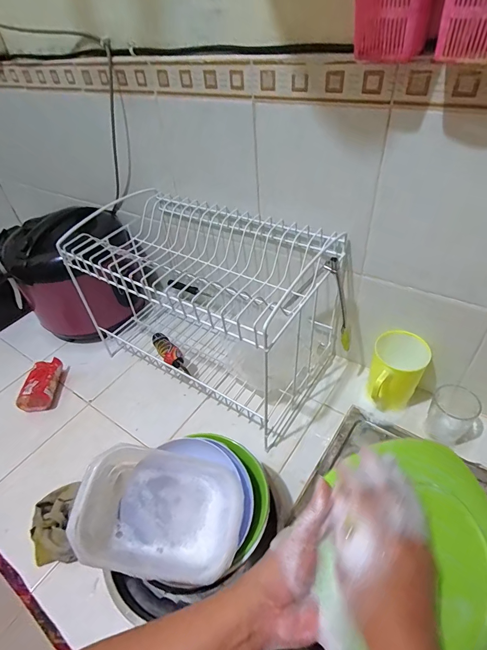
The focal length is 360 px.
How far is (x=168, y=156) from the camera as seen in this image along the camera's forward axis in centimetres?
68.2

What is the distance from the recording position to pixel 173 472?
48.0 cm

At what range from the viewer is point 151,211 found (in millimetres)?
727

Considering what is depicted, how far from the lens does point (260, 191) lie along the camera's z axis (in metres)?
0.603

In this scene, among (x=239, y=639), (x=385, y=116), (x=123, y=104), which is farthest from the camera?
(x=123, y=104)

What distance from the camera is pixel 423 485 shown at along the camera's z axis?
0.368 m

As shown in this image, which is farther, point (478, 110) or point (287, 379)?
point (287, 379)

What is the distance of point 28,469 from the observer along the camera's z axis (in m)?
0.642

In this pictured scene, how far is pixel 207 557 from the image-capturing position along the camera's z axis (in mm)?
431

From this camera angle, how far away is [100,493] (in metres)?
0.449

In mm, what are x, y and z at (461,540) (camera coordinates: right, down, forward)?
(212, 209, 349)

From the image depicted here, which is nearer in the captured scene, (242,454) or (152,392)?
(242,454)

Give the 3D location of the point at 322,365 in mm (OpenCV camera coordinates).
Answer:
(164, 85, 745)

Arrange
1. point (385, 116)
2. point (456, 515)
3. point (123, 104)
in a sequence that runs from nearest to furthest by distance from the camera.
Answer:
point (456, 515) → point (385, 116) → point (123, 104)

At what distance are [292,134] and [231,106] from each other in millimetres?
104

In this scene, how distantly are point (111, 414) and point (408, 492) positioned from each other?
57.1 centimetres

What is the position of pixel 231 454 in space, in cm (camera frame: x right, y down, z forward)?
(-1.6, 17.2, 47.9)

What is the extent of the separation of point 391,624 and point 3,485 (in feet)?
2.096

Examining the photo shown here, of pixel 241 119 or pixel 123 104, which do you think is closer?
pixel 241 119

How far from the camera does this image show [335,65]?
1.414ft

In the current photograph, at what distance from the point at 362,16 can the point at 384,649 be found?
0.547 meters

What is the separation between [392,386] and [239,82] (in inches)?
20.83

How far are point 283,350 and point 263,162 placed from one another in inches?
13.00
